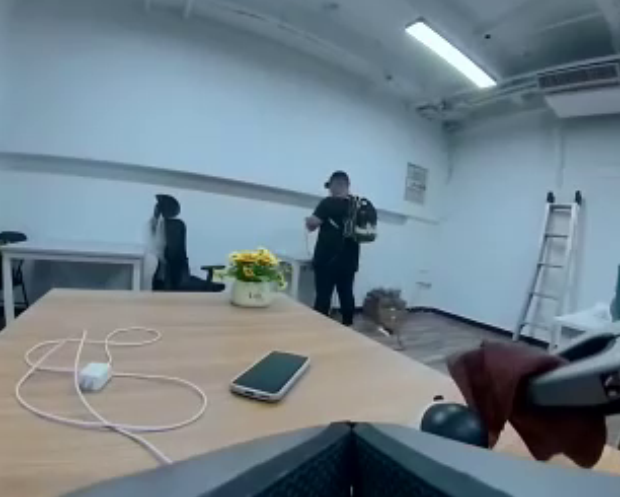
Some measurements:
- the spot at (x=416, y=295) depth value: 4.46 m.
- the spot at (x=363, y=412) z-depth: 0.38 m.
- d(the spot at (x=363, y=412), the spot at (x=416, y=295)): 4.40 m.
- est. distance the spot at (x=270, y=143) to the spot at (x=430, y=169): 2.49 m.
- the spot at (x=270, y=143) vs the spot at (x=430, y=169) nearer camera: The spot at (x=270, y=143).
